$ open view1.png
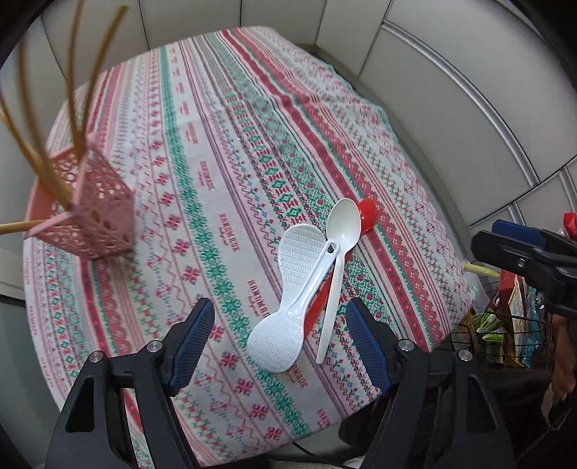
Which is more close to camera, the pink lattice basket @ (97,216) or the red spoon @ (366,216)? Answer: The pink lattice basket
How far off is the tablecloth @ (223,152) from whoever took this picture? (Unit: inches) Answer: 9.3 in
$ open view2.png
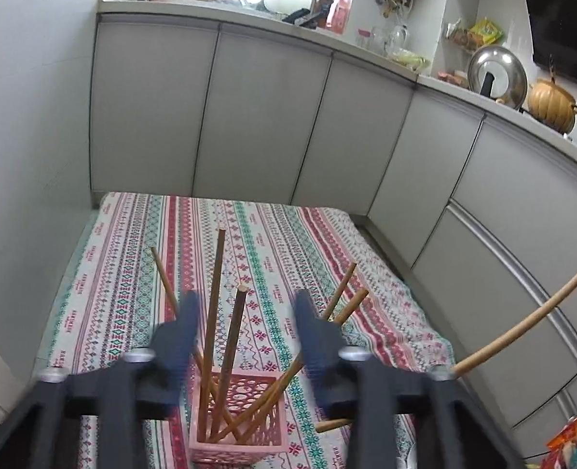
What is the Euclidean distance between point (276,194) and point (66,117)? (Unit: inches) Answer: 32.7 in
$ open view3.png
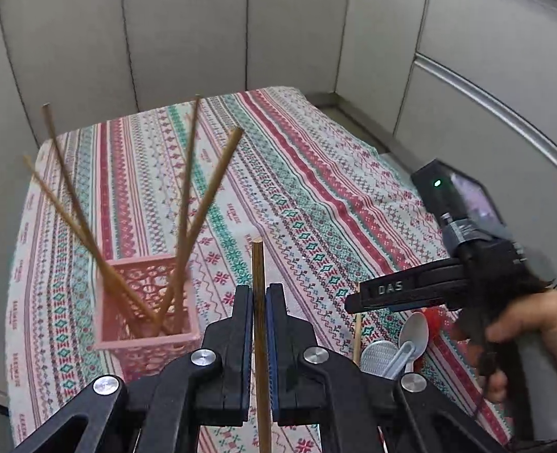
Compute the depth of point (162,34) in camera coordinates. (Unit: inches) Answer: 32.3 in
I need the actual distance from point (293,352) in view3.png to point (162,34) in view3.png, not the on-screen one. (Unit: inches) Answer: 41.2 in
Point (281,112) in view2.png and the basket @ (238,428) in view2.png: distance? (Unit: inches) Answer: 38.4 in
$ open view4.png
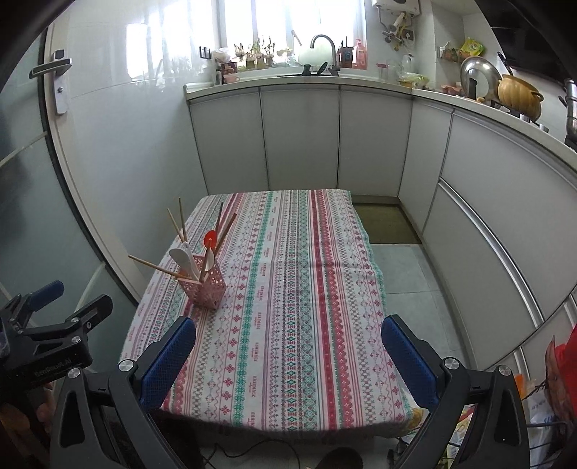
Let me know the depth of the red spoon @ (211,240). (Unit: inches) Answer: 15.8 in
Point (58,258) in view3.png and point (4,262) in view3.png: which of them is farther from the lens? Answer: Point (4,262) in view3.png
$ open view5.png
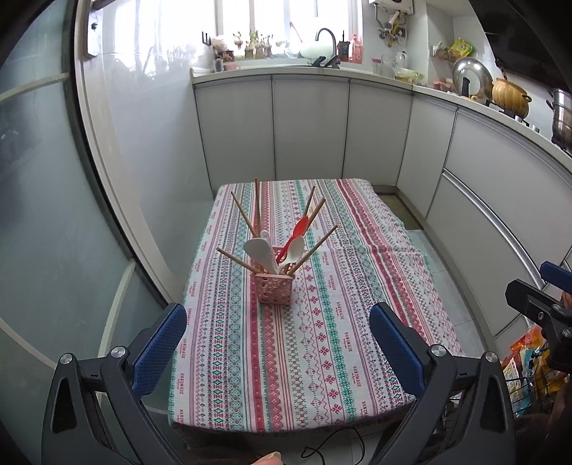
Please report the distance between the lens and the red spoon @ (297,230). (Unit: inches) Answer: 15.0 in
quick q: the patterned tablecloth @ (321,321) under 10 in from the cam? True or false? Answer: False
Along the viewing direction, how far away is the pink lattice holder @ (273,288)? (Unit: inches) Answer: 15.9 in
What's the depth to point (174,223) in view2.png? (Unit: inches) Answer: 21.7 in
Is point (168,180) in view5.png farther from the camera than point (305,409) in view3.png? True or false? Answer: True
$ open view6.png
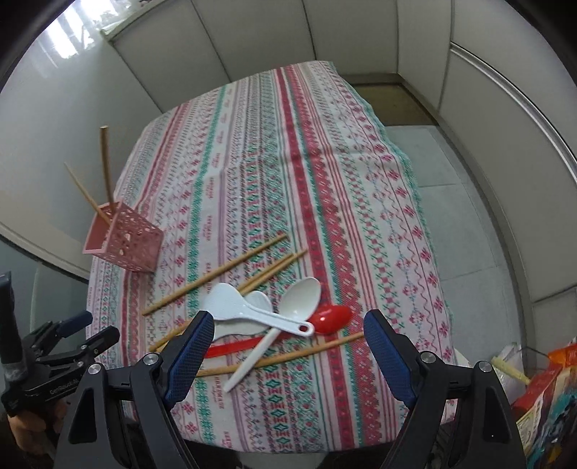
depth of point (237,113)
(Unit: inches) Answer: 15.9 in
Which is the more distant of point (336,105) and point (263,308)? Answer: Point (336,105)
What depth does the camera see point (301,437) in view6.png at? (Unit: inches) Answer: 7.1 in
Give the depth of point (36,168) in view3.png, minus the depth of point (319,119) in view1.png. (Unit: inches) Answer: 7.4 in
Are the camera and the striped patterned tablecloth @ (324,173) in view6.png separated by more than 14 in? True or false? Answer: False
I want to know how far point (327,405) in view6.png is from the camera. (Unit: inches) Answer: 7.5 in
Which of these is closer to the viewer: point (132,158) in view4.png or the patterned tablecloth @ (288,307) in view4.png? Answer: The patterned tablecloth @ (288,307) in view4.png
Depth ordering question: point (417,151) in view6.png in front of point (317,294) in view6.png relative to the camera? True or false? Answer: False
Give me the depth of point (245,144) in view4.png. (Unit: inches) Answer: 43.8 in
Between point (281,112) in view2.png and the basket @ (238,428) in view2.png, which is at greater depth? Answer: Point (281,112) in view2.png
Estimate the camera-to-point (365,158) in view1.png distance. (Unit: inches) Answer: 10.3 in
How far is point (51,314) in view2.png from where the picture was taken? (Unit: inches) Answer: 23.3 in
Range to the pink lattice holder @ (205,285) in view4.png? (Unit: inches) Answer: 16.4 in
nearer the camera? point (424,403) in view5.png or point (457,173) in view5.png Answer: Point (424,403) in view5.png
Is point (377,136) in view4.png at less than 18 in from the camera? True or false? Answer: False
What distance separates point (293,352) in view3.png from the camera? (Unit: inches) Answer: 3.4 in
